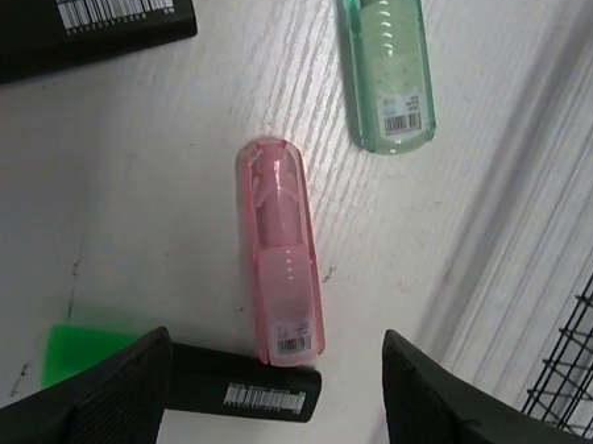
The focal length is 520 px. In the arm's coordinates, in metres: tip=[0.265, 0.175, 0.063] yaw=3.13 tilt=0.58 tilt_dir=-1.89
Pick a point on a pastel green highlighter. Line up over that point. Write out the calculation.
Pastel green highlighter: at (393, 87)
Where the gripper would land: (255, 290)
Offset right in the picture ~ 0.047 m
Offset up in the picture ~ 0.071 m
Picture right, in the arm's axes = (cos(yaw), sin(yaw)) = (cos(3.13), sin(3.13)) = (-1.000, 0.012)
Picture up, in the arm's axes = (-sin(yaw), cos(yaw)) = (-0.012, -1.000)
Move = offset right * picture right + offset up * picture up = 0.047 * (-1.000, 0.012) + 0.071 * (-0.012, -1.000) = (-0.048, -0.070) m
New position = tip + move = (0.265, 0.175) + (-0.048, -0.070) = (0.217, 0.105) m
Distance to move = sqrt((-0.048)**2 + (-0.070)**2) = 0.085 m
Lined up already (within 0.02 m)? 0.085 >= 0.02, so no
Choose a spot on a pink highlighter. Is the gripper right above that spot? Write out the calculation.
Pink highlighter: at (285, 269)
Where the gripper would land: (255, 290)
Offset right in the picture ~ 0.011 m
Offset up in the picture ~ 0.008 m
Picture right, in the arm's axes = (cos(yaw), sin(yaw)) = (cos(3.13), sin(3.13)) = (-1.000, 0.012)
Picture up, in the arm's axes = (-sin(yaw), cos(yaw)) = (-0.012, -1.000)
Move = offset right * picture right + offset up * picture up = 0.011 * (-1.000, 0.012) + 0.008 * (-0.012, -1.000) = (-0.011, -0.008) m
New position = tip + move = (0.265, 0.175) + (-0.011, -0.008) = (0.254, 0.167) m
Distance to move = sqrt((-0.011)**2 + (-0.008)**2) = 0.014 m
Lined up (within 0.02 m)? 0.014 < 0.02, so yes
